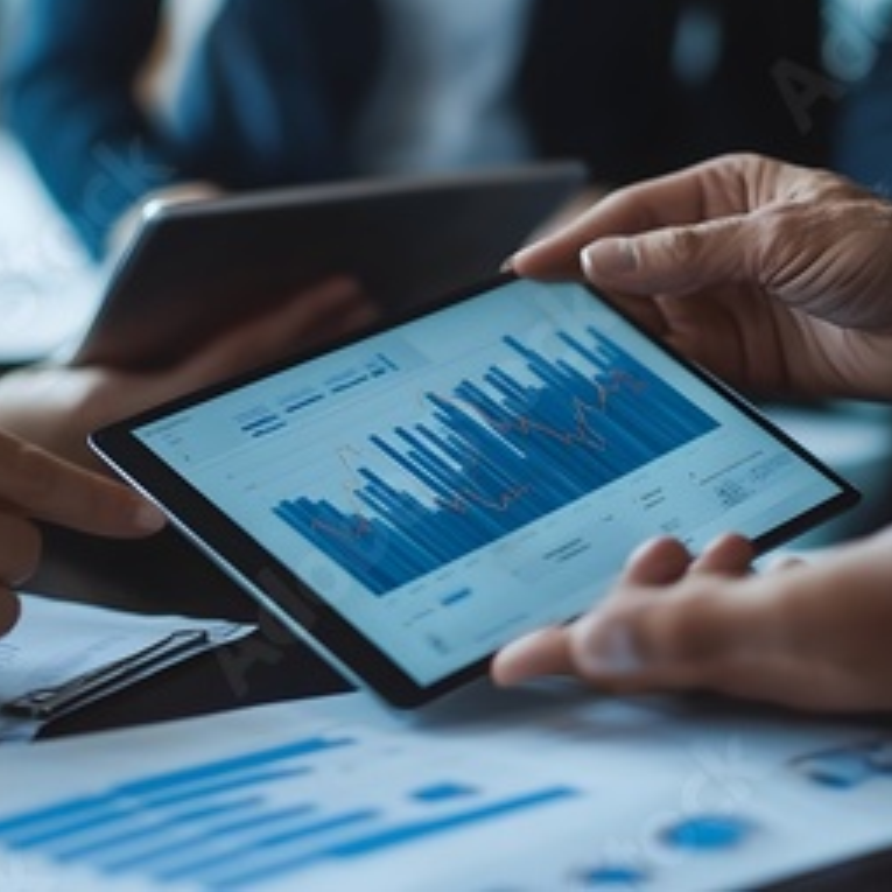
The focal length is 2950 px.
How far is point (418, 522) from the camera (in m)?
0.922
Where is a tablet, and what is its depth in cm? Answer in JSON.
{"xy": [463, 480], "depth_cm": 94.3}
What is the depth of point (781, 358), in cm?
117.3
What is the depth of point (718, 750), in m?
0.843
